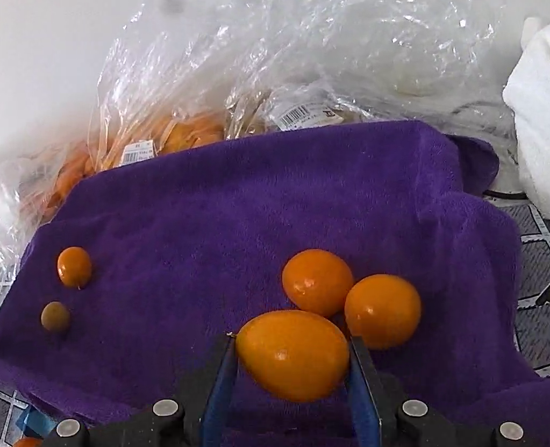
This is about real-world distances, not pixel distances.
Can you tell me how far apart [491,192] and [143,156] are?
30.7cm

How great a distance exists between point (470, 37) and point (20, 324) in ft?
1.483

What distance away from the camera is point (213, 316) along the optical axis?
0.181 m

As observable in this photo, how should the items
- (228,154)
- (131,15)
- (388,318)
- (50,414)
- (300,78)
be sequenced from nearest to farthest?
(388,318)
(50,414)
(228,154)
(300,78)
(131,15)

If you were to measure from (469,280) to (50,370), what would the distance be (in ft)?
0.858

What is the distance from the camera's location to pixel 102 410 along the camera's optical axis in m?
0.119

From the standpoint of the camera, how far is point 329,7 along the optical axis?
0.839 feet

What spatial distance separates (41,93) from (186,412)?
515 millimetres

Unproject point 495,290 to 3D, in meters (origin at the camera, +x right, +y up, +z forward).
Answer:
(0.090, -0.025, 0.112)

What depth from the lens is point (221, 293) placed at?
19.1 centimetres

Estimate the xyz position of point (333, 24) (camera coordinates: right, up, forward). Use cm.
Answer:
(5.0, 18.3, 26.0)

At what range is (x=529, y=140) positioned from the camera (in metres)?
0.171

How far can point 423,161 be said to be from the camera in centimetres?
19.6

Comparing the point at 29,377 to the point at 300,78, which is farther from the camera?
the point at 300,78

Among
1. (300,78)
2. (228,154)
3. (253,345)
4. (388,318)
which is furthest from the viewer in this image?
(300,78)

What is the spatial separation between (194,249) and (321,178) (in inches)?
4.04

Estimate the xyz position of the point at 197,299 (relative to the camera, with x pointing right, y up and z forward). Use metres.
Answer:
(-0.048, -0.045, 0.193)

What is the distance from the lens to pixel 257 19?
285 millimetres

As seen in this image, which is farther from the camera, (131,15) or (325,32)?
(131,15)

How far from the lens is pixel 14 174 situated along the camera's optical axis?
0.327 meters

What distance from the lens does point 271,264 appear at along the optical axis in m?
0.196

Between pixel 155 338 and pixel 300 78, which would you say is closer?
pixel 155 338

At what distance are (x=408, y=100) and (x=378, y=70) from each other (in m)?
0.040
